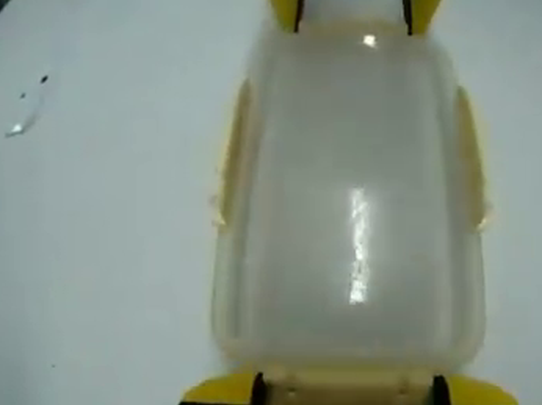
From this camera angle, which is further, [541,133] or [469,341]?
[541,133]

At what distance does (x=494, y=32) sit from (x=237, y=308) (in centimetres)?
23.4

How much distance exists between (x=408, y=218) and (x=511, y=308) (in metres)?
0.063

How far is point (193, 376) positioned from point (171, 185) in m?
0.094

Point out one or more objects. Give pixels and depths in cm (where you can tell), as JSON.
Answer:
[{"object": "end latch", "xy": [343, 388], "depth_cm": 10.3}, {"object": "worktop", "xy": [58, 258]}]

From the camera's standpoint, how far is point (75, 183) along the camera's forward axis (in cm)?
18.9

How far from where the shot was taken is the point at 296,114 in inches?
6.44

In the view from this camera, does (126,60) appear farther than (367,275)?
Yes

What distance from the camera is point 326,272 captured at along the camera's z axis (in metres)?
0.130

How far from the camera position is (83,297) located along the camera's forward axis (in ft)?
0.521

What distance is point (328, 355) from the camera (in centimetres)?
11.6

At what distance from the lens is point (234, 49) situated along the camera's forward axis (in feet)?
0.651

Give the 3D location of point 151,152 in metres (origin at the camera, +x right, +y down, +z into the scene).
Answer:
(-0.070, -0.029, 0.181)

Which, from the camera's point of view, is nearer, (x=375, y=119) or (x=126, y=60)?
(x=375, y=119)

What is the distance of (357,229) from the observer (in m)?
0.134

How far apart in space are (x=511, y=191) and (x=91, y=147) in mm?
248

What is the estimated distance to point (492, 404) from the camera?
0.064 m

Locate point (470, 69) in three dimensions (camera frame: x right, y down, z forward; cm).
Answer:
(11.3, -8.2, 15.8)
